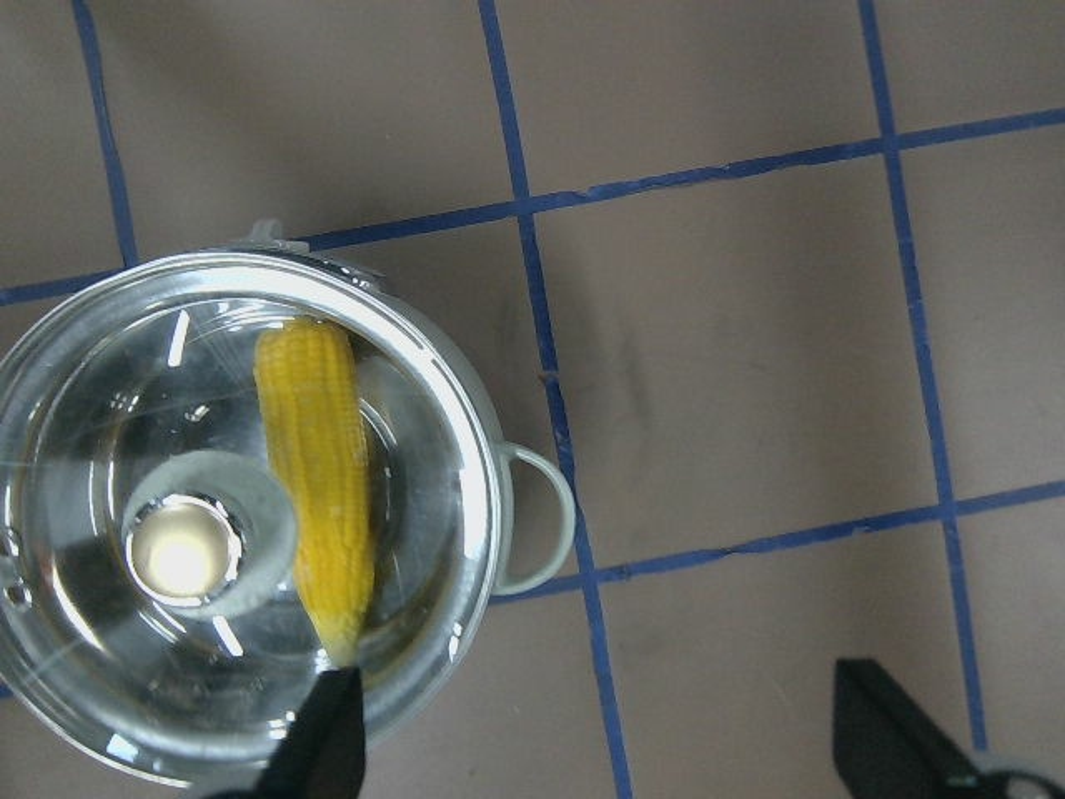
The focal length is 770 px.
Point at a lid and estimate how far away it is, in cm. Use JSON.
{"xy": [160, 640], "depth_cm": 39.5}
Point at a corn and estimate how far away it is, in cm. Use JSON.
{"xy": [305, 362], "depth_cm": 37.4}
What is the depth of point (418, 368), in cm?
34.4
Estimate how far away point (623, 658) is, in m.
0.487
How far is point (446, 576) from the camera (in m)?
0.366
